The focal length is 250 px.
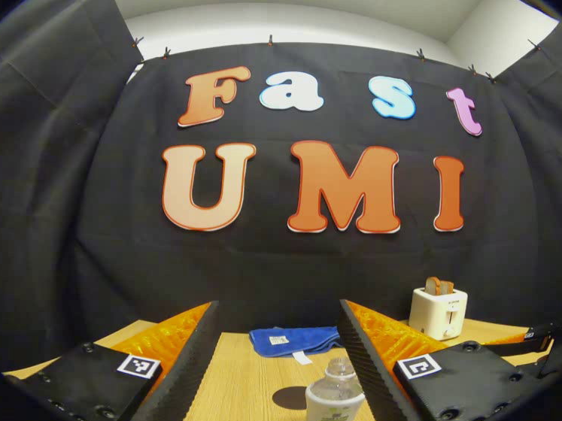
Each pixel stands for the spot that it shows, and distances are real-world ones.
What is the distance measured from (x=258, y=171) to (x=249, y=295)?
1.348ft

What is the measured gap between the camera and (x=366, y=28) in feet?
3.855

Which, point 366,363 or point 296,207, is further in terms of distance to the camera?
point 296,207

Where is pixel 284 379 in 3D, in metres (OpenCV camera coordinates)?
(0.009, 0.387, 0.370)

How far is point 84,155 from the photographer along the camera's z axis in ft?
2.125

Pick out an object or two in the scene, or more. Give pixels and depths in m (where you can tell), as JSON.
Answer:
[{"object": "blue cloth", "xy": [293, 340], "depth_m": 0.549}, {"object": "water bottle", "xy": [327, 408]}, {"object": "coaster", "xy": [290, 398]}, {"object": "toaster", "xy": [437, 310], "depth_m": 0.478}]

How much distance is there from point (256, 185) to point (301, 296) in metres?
0.386

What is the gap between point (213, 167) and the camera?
0.705 m

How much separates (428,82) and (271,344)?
1250mm

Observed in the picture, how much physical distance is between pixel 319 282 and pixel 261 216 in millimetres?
270

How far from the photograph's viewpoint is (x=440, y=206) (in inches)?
26.37

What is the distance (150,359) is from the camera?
66mm

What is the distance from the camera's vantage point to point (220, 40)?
1.051 m

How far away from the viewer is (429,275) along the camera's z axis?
64.3 cm

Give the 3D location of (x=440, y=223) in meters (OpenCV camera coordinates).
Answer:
(0.517, 0.053, 0.656)

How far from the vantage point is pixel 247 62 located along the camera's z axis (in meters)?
0.827

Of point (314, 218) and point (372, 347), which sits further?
point (314, 218)
